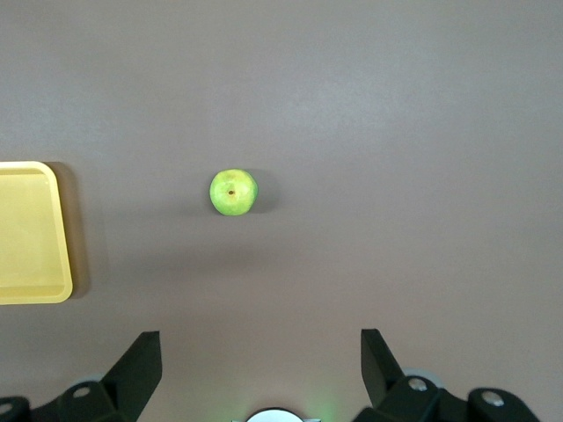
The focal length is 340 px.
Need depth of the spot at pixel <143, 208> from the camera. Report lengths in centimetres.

approximately 62.8 centimetres

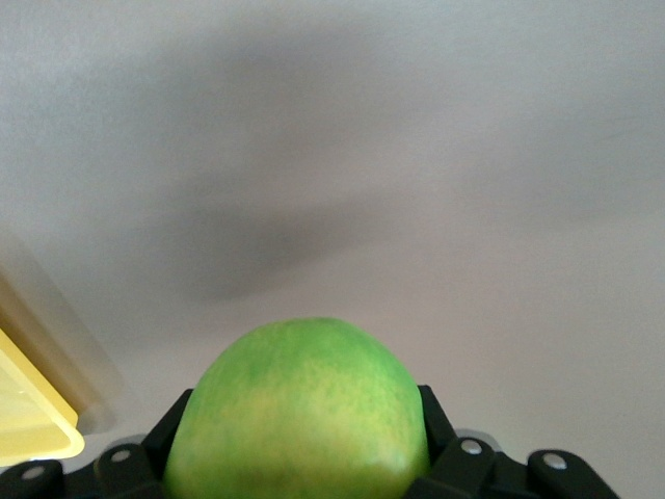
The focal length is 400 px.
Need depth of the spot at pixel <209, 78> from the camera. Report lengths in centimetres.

approximately 25.8 centimetres

